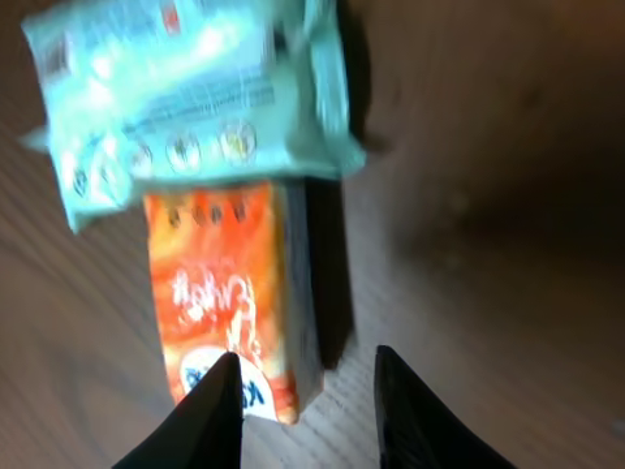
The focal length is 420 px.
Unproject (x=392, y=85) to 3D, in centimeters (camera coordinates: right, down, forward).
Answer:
(2.4, -4.6, 13.0)

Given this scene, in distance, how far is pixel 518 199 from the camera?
0.406 feet

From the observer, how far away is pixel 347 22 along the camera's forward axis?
13.2cm

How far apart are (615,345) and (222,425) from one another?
0.367 feet

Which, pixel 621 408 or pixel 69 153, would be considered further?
pixel 69 153

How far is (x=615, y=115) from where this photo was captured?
11.3cm

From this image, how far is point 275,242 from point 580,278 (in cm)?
8.7

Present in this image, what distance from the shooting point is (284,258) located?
121mm

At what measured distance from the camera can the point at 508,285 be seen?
0.128m

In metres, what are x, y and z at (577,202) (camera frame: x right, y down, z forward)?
(0.073, -0.009, 0.119)

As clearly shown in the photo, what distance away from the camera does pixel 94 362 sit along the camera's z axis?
0.192 metres

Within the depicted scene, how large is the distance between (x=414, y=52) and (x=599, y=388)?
0.367 ft

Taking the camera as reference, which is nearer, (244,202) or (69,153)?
(244,202)

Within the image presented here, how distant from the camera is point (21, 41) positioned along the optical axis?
0.177m

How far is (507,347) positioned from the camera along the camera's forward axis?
13.1cm

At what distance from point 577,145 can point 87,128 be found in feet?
0.507

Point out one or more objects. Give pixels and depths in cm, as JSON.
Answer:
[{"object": "pale teal plastic packet", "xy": [179, 97], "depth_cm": 12.7}, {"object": "brown wooden desk", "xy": [511, 327], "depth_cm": 12.9}, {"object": "orange rectangular tissue pack", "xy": [227, 298], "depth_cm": 12.3}]
